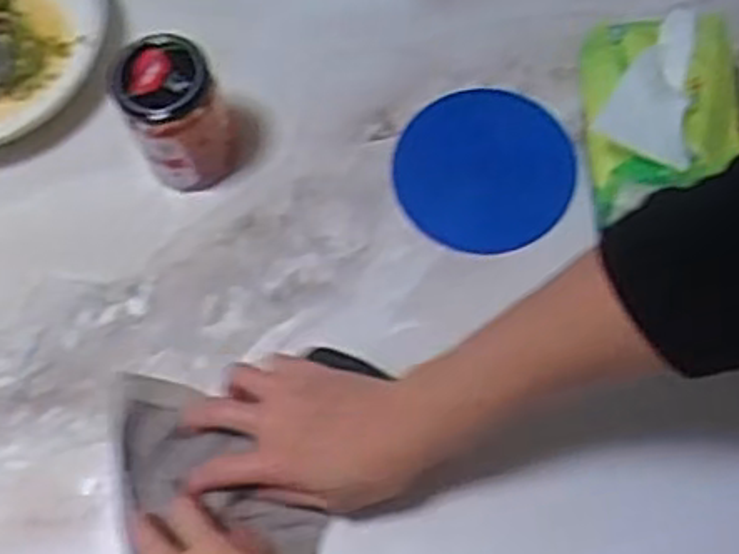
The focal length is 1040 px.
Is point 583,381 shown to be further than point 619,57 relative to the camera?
No

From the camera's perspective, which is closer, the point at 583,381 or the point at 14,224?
the point at 583,381

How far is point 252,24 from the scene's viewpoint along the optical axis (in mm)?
783

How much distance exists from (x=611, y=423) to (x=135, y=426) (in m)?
0.31

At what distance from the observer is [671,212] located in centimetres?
50.0

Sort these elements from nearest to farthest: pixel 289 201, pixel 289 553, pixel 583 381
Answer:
pixel 583 381 → pixel 289 553 → pixel 289 201

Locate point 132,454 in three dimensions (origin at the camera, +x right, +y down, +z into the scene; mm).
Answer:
(-151, 113, 666)

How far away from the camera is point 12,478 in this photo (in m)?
0.69

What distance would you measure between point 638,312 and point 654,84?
0.22m

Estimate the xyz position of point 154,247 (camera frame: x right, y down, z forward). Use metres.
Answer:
(-0.153, -0.021, 0.741)

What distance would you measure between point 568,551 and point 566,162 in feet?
0.88

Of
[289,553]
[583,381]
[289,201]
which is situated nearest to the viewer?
[583,381]

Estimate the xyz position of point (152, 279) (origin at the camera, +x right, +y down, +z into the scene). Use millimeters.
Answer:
(-152, 2, 733)

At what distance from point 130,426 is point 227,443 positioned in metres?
0.07

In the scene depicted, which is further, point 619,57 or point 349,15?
point 349,15

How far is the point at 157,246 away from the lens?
741 mm

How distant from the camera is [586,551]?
26.16 inches

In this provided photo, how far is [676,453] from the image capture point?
2.185 ft

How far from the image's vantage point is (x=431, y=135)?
0.76 meters

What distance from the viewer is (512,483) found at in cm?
67.0

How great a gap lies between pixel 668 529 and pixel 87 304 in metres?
0.42

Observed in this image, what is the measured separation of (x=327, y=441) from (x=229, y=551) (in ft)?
0.27

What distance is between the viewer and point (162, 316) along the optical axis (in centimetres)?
72.2
